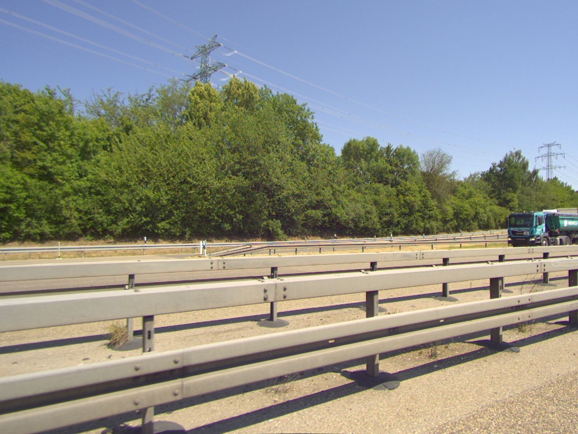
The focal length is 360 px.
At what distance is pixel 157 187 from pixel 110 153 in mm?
6017

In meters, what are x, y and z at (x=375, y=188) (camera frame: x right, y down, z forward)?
(12.95, -4.07, 52.36)

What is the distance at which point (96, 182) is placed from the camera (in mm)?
30399

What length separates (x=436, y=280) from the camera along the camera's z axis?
147 inches

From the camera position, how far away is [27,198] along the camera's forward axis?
2655 cm

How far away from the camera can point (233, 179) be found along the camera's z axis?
114 ft

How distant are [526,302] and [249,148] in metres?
34.8

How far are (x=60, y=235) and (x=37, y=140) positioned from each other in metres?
7.16

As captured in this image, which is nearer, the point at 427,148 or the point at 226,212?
the point at 226,212

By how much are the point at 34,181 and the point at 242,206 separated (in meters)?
16.7

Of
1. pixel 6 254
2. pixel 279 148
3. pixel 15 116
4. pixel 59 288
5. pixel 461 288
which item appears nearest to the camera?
pixel 461 288

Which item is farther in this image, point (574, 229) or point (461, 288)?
point (574, 229)

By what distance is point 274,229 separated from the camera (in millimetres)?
38579

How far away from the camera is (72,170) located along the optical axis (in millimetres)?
29357

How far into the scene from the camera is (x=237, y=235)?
37346mm

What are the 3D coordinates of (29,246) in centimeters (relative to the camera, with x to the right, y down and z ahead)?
(-1643, 181, 2331)

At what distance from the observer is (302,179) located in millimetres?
39689

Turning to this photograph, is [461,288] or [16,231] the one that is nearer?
[461,288]

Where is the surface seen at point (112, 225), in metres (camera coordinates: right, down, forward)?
(-14.36, 0.69, 29.58)

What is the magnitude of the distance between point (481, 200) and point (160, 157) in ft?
203

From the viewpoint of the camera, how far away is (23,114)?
28.3 m

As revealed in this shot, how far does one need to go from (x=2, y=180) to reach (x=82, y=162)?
6022 mm

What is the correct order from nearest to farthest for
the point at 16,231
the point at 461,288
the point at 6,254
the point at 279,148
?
the point at 461,288 → the point at 6,254 → the point at 16,231 → the point at 279,148
